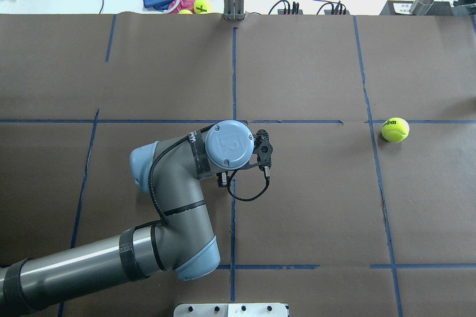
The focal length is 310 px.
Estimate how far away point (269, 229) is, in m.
0.792
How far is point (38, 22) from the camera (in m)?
1.021
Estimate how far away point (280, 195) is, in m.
0.821
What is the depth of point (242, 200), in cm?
81.7
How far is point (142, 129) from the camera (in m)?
0.888
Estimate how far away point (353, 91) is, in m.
0.937
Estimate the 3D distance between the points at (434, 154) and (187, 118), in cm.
70.7
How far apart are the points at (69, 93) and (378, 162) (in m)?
0.925
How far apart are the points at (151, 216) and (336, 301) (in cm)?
50.1
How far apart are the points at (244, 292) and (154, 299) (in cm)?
21.3
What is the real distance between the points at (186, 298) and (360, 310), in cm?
41.1
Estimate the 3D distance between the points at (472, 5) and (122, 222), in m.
1.448
